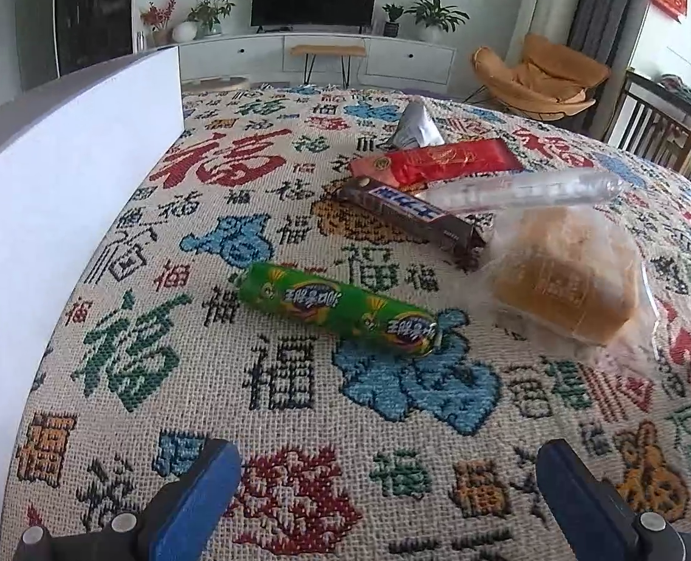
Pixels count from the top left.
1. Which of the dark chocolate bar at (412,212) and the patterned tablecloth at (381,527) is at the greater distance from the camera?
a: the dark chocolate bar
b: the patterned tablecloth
a
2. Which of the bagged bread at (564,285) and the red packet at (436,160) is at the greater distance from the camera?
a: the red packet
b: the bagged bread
a
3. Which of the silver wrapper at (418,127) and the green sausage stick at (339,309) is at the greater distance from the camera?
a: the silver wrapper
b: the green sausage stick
a
